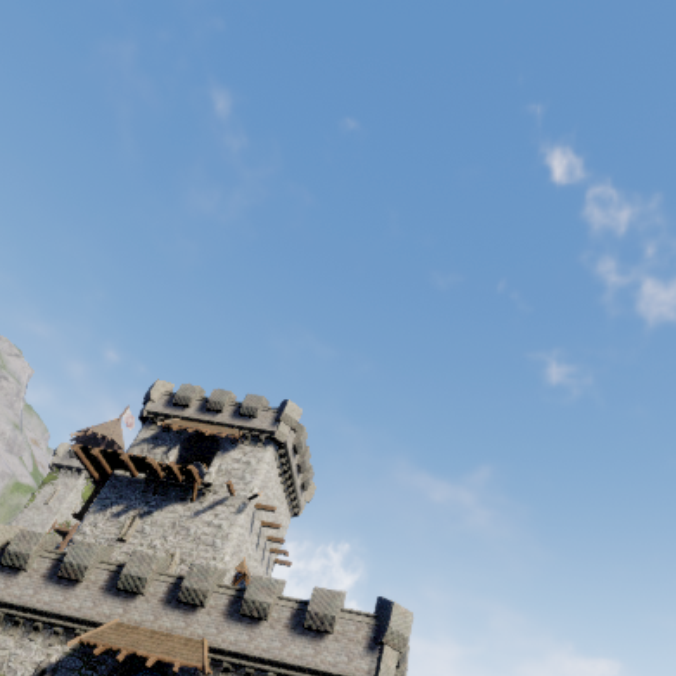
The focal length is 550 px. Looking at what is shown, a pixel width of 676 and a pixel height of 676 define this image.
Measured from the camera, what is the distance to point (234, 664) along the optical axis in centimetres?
2249

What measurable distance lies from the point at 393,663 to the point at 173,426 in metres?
23.9

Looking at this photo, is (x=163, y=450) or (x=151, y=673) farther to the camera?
(x=163, y=450)

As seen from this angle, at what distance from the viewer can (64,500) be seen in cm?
7242

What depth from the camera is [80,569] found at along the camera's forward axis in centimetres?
2582

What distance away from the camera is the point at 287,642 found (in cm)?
2276

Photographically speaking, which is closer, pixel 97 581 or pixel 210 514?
pixel 97 581

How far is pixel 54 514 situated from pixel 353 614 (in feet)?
199

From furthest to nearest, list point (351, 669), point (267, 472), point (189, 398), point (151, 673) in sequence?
point (189, 398)
point (267, 472)
point (151, 673)
point (351, 669)

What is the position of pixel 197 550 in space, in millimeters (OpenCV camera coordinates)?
(-8423, 13145, 32759)

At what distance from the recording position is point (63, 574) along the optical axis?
84.8 ft

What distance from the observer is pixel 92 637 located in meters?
23.2

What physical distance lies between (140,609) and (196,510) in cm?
1044

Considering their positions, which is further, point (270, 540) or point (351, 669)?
point (270, 540)

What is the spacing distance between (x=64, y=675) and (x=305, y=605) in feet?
34.4

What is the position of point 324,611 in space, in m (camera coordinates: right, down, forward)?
(-0.64, 12.32, 23.18)

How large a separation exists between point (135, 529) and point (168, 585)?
10009 millimetres

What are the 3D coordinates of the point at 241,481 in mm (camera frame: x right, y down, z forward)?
(-6348, 9864, 36362)

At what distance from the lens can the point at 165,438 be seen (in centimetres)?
3965

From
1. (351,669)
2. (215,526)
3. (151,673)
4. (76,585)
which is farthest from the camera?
(215,526)

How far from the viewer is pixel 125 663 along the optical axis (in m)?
23.4

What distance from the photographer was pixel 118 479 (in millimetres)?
37223

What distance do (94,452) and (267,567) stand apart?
1449 centimetres
